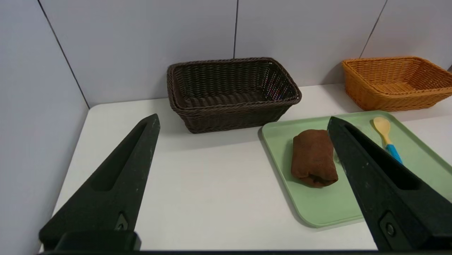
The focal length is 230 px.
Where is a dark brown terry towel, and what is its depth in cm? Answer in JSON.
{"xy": [313, 169], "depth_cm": 42.6}
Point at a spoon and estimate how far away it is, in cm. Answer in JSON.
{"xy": [382, 124], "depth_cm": 59.4}
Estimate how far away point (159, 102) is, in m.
0.638
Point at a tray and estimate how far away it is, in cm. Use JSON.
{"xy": [327, 207], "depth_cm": 42.0}
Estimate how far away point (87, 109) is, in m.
0.606
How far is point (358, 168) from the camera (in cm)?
9.5
